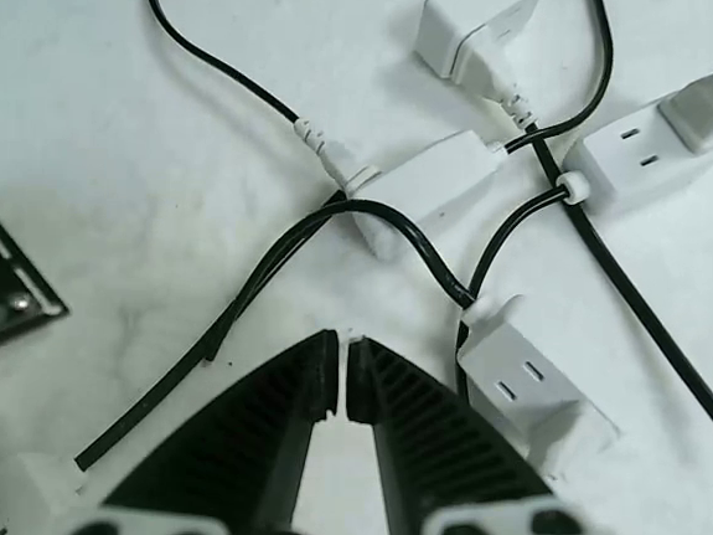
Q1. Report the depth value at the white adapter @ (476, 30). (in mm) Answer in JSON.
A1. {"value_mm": 211}

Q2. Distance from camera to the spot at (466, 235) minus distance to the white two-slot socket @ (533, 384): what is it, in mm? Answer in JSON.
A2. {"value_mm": 50}

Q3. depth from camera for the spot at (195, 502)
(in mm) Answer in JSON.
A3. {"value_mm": 80}

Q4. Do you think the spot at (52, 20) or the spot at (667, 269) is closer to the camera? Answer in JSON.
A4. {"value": "spot at (667, 269)"}

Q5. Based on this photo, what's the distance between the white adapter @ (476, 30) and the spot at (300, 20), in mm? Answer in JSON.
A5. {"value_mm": 83}

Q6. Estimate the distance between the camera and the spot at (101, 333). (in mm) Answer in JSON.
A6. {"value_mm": 210}

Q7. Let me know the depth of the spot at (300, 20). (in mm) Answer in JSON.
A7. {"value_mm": 252}

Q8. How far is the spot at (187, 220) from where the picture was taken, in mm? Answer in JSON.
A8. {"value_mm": 223}

